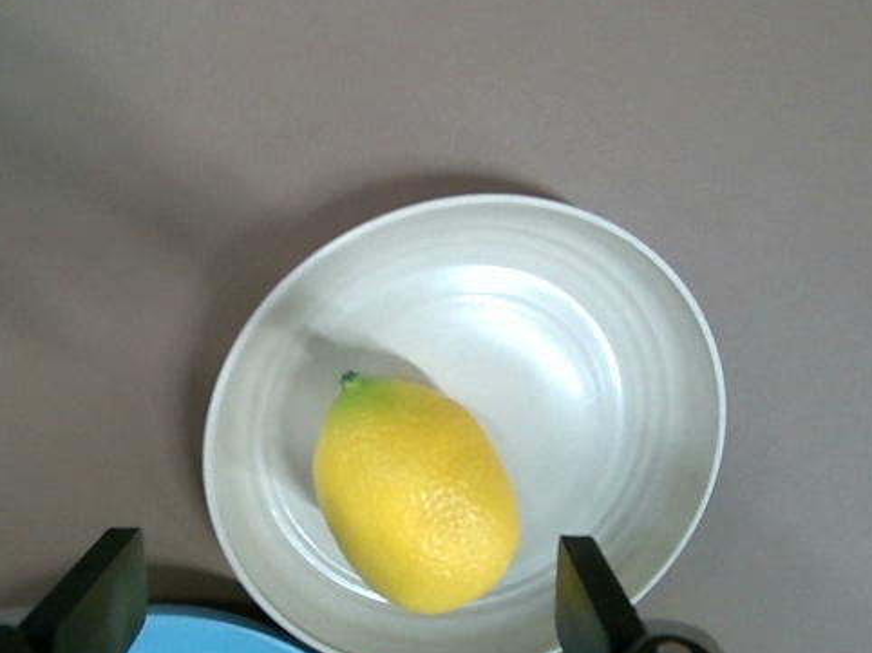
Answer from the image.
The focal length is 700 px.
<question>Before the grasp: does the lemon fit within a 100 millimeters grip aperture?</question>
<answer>Yes.</answer>
